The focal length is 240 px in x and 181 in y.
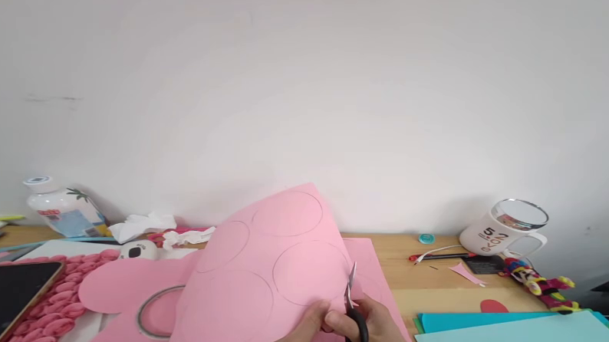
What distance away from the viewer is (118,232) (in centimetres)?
40.2

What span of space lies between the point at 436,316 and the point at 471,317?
0.054 meters

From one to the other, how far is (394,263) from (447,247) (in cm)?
12.9

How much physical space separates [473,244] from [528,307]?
0.483 feet

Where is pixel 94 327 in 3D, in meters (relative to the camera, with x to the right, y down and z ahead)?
(-0.234, 0.230, 0.248)

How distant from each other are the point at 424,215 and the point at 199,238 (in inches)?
18.75

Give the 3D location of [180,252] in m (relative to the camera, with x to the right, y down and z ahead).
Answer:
(-0.194, 0.173, 0.374)

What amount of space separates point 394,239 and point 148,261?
416 mm

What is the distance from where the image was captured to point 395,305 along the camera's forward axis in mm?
295

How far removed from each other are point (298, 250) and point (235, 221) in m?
0.107

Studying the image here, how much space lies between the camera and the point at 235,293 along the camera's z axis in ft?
0.667

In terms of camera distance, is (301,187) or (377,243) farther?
(377,243)

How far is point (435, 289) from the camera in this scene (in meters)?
0.327

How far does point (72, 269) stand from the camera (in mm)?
313

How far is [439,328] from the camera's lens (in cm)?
26.0

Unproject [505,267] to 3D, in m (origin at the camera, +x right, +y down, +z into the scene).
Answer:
(0.360, 0.226, 0.369)

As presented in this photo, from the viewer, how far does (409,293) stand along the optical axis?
0.315 meters

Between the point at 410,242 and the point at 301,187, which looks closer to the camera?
the point at 301,187

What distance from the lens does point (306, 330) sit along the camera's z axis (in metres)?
0.184

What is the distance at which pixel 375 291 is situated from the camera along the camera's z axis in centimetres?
31.7
